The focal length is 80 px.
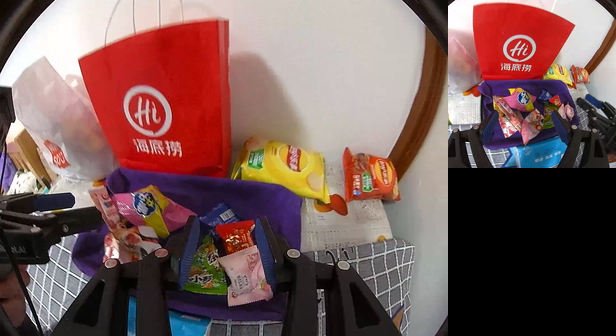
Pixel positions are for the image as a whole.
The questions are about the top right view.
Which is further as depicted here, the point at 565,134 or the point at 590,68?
the point at 590,68

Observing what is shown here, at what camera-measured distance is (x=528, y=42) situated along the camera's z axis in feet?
0.57

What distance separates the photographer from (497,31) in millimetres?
130

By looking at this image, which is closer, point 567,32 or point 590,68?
point 567,32

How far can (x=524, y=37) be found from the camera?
16.0 centimetres

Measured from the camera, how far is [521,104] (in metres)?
0.20

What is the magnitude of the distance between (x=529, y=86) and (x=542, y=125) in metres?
0.16

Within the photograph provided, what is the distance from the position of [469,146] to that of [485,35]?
29.9cm

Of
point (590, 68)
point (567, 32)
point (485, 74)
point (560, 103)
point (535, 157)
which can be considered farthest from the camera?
point (590, 68)

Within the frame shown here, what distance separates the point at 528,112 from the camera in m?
0.25

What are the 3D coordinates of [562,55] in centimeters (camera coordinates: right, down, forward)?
(16.9, -15.9, 39.9)

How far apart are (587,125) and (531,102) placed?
333 millimetres

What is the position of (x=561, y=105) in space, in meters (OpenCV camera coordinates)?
(0.112, 0.077, 0.278)

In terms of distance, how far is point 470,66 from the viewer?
19.2 centimetres

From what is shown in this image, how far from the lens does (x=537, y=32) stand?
15.3 centimetres

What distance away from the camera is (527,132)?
169 millimetres

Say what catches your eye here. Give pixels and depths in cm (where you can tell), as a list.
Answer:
- small red pack [556,101]: 27.9 cm
- long pink strip pack [508,112]: 16.7 cm
- purple cloth [526,85]: 29.7 cm
- pale pink pack [567,111]: 25.8 cm
- small blue pack [545,95]: 29.2 cm
- green pack [549,116]

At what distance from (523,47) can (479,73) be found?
191 mm
